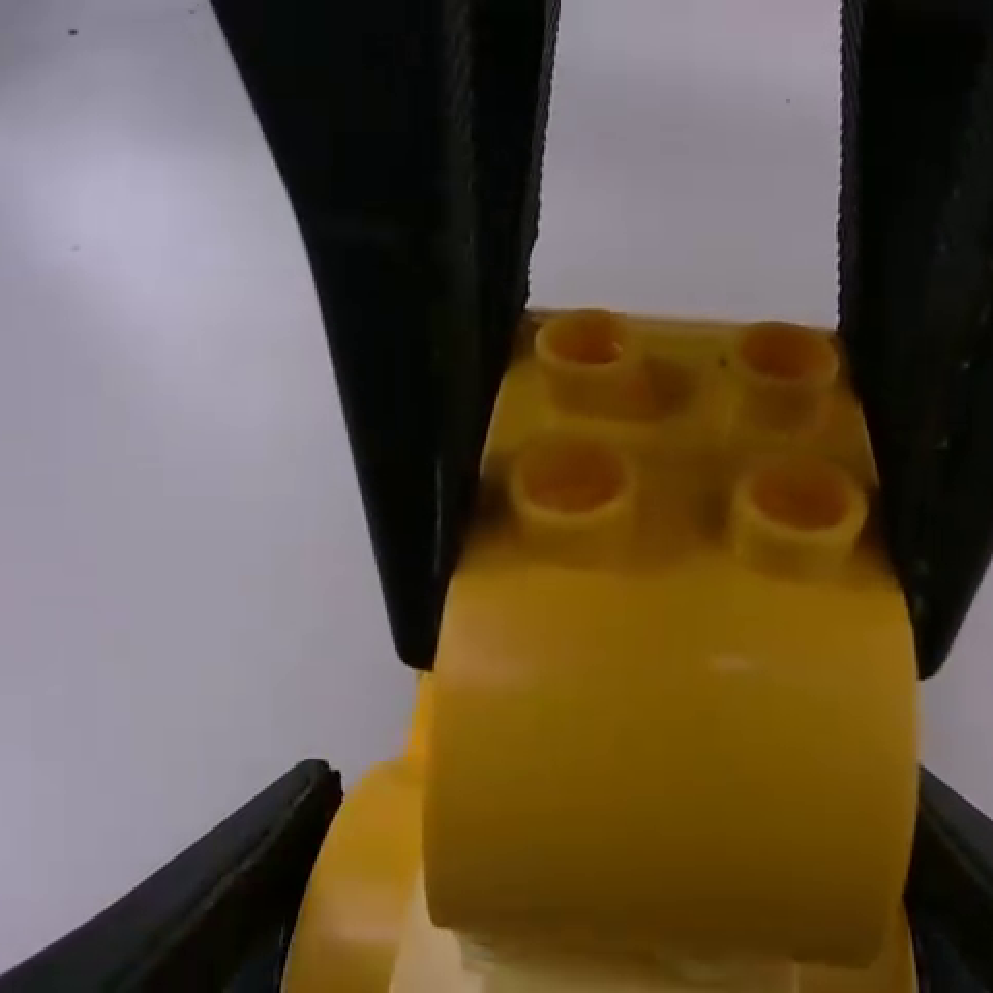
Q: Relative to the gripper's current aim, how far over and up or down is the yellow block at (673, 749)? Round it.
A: right: 0 cm, up: 4 cm
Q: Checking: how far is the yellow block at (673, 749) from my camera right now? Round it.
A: 5 cm
